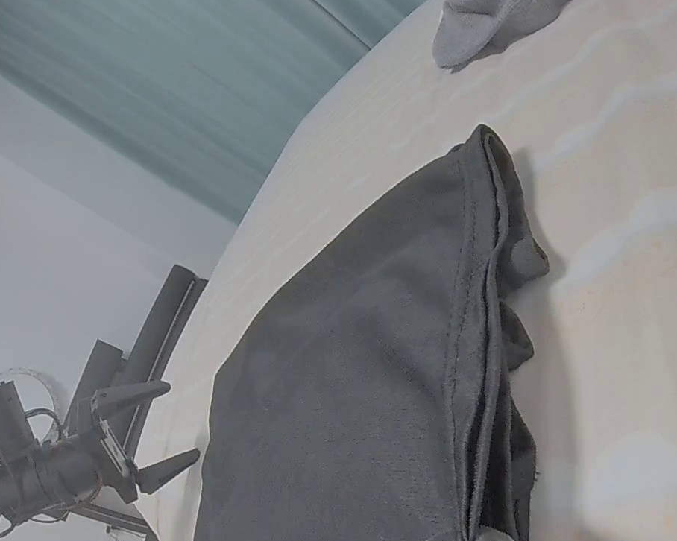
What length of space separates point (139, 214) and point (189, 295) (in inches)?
24.06

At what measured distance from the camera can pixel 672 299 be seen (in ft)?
0.267

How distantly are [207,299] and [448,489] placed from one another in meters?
0.941

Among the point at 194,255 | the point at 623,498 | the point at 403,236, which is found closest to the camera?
the point at 623,498

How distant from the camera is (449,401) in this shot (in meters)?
0.109

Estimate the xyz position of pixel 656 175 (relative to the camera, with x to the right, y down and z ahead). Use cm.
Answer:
(10.9, -3.9, 10.7)

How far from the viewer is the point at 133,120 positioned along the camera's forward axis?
7.498 ft

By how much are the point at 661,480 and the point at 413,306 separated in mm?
108

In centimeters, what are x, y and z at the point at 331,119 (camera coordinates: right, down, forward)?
(-2.6, -33.4, 87.0)

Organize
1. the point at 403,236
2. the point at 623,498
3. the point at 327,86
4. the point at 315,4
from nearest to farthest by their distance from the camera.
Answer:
the point at 623,498
the point at 403,236
the point at 315,4
the point at 327,86

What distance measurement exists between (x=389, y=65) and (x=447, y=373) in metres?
0.744

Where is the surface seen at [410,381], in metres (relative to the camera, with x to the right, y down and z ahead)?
(0.024, 0.039, 0.130)

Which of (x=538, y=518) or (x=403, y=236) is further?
(x=403, y=236)

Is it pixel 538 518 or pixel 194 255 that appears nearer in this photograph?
pixel 538 518

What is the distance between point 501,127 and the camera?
0.220 metres

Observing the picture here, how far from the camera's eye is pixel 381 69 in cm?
76.6

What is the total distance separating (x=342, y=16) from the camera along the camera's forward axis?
150.9 cm

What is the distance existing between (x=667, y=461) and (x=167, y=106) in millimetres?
2523

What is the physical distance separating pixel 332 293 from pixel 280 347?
57 mm

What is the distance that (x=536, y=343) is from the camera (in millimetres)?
116

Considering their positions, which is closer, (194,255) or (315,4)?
(315,4)

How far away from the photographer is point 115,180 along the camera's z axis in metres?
2.479

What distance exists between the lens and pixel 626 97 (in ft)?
0.461
